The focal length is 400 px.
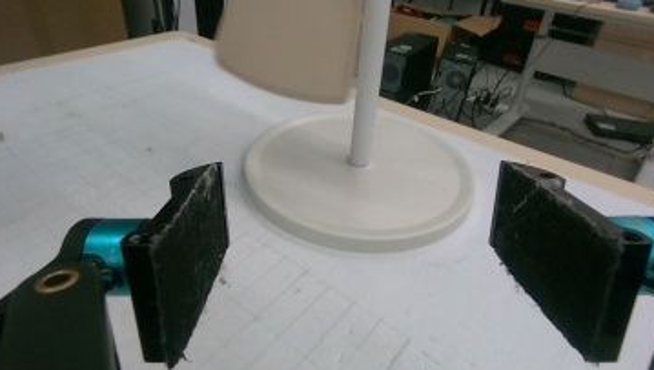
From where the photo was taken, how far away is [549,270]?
3.25 inches

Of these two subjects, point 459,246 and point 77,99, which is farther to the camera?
point 77,99

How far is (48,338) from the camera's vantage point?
0.049 meters

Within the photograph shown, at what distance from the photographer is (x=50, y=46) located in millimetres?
1474

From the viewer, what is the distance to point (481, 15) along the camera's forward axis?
8.692 feet

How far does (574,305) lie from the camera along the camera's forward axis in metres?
0.075

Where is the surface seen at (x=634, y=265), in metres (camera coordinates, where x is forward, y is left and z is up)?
(0.065, -0.050, -0.013)

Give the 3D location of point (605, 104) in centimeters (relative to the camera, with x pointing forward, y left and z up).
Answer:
(214.3, -150.5, 43.4)

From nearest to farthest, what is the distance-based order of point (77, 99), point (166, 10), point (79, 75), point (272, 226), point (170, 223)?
point (170, 223) → point (272, 226) → point (77, 99) → point (79, 75) → point (166, 10)

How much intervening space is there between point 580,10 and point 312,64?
131.1cm

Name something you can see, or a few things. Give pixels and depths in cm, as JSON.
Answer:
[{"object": "blade", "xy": [292, 22], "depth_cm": 28.9}]

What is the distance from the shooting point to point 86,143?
386 millimetres

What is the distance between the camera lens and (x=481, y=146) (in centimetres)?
42.6

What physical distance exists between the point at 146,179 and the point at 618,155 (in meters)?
2.081

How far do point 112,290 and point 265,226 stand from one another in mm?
232

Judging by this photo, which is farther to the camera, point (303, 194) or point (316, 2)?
point (303, 194)

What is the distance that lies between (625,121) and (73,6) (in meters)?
2.556

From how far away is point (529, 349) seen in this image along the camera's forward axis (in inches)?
9.23
